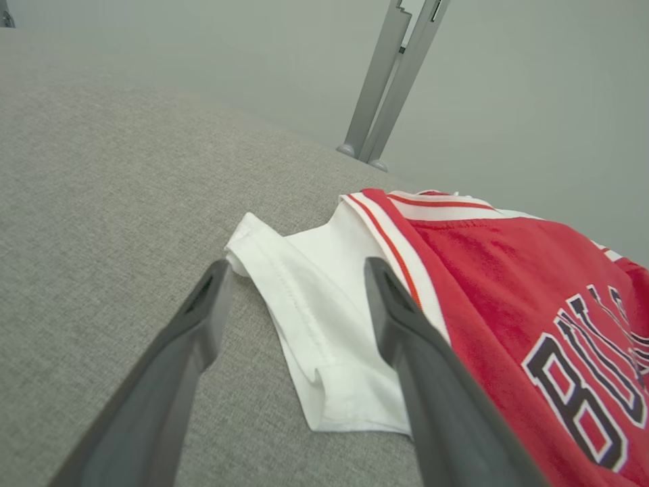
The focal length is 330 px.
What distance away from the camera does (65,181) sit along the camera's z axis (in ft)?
0.661

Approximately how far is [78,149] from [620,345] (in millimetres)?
382

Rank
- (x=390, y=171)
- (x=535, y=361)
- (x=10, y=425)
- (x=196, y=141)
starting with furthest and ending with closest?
1. (x=390, y=171)
2. (x=196, y=141)
3. (x=535, y=361)
4. (x=10, y=425)

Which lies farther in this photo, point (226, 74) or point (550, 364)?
point (226, 74)

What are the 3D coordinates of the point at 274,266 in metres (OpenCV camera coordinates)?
(-0.026, 0.013, 0.176)

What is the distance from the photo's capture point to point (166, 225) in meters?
0.199

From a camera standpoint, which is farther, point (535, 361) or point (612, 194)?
point (612, 194)

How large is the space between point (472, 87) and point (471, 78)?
0.013 meters

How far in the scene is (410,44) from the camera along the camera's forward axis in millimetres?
523

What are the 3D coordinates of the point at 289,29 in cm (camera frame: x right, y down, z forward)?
(-6.0, -37.4, 57.3)

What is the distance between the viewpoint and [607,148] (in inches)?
20.06

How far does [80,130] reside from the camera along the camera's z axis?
9.61 inches

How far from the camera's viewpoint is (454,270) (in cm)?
20.2

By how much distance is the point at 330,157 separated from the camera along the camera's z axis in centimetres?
34.5

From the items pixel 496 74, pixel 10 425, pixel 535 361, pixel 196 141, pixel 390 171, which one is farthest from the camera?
pixel 390 171

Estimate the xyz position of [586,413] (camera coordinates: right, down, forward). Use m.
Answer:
(0.124, 0.081, 0.168)

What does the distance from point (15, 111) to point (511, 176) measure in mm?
653

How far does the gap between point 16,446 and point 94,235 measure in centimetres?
10.9

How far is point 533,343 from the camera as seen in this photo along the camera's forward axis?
182 mm

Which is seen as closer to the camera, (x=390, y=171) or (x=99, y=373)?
(x=99, y=373)

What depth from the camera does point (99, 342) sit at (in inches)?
5.56

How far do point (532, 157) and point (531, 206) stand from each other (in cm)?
8.6

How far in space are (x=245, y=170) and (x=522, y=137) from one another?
0.469 metres
